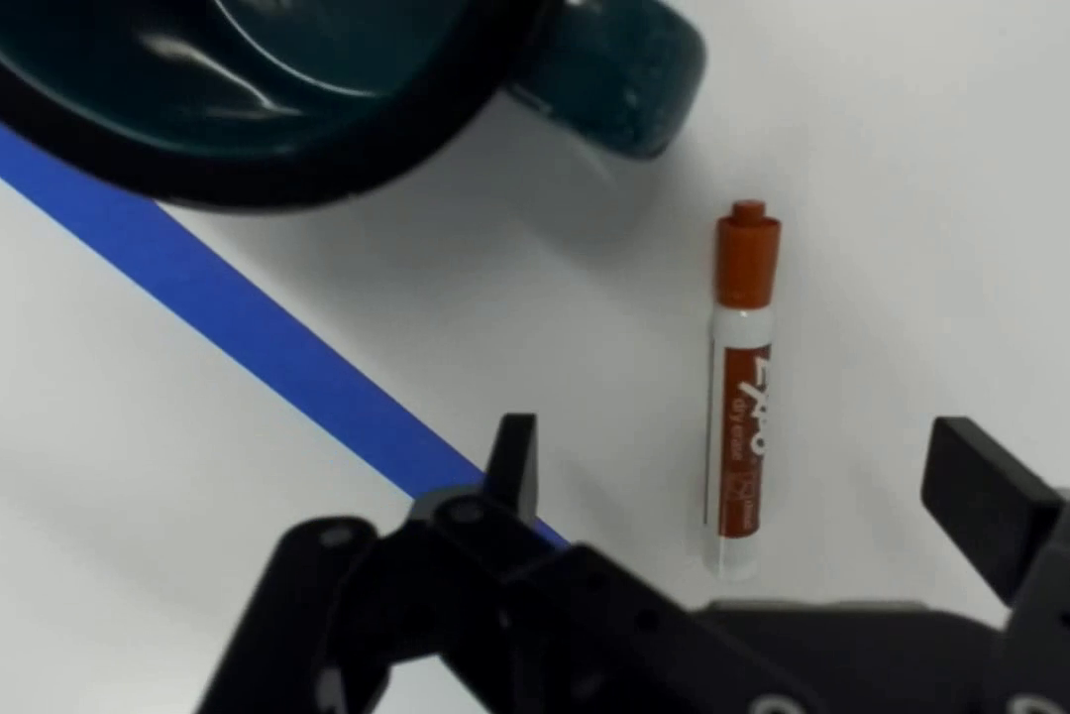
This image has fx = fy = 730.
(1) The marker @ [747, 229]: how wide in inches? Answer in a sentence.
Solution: The span of the marker @ [747, 229] from edge to edge is 0.6 in.
